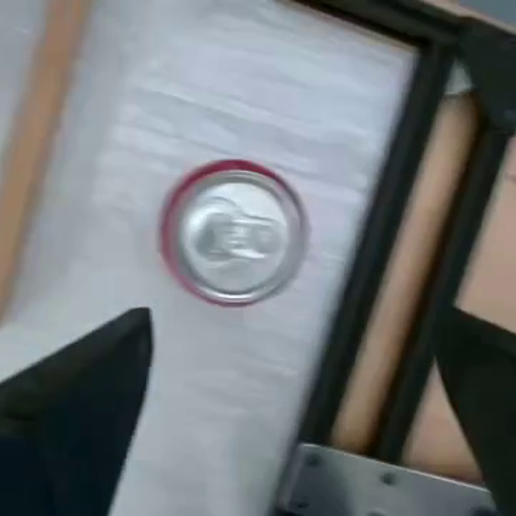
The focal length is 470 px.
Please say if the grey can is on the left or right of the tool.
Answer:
left
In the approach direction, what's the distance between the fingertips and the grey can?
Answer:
20.6cm
